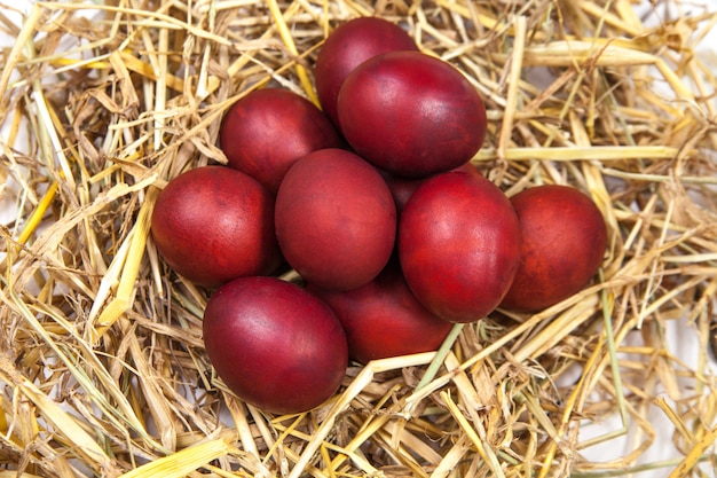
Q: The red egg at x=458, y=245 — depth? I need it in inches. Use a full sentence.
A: The distance from the camera to the red egg at x=458, y=245 is 15 inches.
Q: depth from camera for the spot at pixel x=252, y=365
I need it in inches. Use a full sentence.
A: From the viewpoint of this photo, the spot at pixel x=252, y=365 is 15 inches away.
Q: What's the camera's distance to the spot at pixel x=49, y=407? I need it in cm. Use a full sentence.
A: The camera sees the spot at pixel x=49, y=407 at a depth of 38 centimeters.
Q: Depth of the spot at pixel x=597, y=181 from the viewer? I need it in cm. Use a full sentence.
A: The distance from the camera to the spot at pixel x=597, y=181 is 46 centimeters.
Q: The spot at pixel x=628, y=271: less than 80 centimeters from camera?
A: Yep.
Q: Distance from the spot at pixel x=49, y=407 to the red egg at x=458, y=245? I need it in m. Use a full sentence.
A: The segment joining the red egg at x=458, y=245 and the spot at pixel x=49, y=407 has a length of 0.16 meters.
